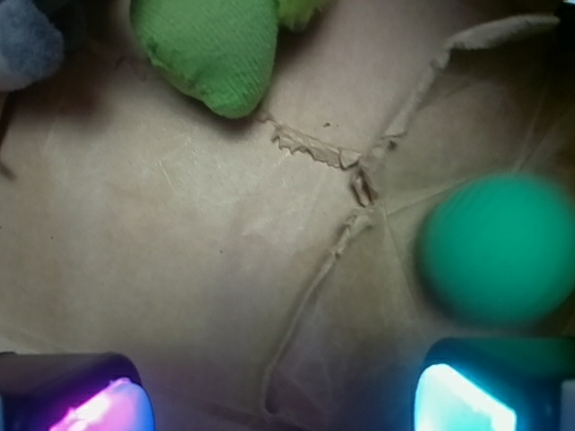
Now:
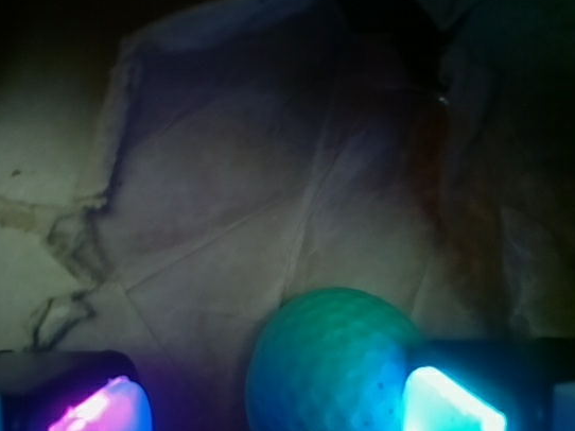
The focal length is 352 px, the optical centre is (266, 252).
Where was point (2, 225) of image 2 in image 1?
[315, 159]
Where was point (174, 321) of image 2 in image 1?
[414, 243]
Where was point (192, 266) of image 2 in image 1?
[432, 205]
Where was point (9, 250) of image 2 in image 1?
[316, 176]
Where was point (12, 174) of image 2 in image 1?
[324, 125]
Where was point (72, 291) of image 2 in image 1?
[352, 210]
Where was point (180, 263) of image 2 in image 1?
[425, 202]
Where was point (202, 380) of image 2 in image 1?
[425, 291]
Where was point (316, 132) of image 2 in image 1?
[533, 116]
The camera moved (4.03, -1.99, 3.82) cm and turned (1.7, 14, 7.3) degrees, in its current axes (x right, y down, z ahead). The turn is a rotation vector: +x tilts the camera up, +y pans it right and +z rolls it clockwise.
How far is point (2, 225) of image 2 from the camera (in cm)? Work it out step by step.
In image 1: (315, 159)
Lens distortion: too large to triangulate
Depth ~ 7.0 cm
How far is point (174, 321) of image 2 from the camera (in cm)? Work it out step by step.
In image 1: (414, 243)
Lens distortion: small
Corrected for the turn = (414, 243) rotated by (-1.7, -14, -7.3) degrees = (319, 242)
Shift in x = 319 - 174 = 145 px
Pixels from centre = 319 - 266 = 53 px
Depth = (focal length * move right - pixels from centre * move ahead) / shift = (352 * 4.03 - 53 * 3.82) / 145 = (1418.56 - 202.46) / 145 = 1216.1 / 145 = 8.4 cm
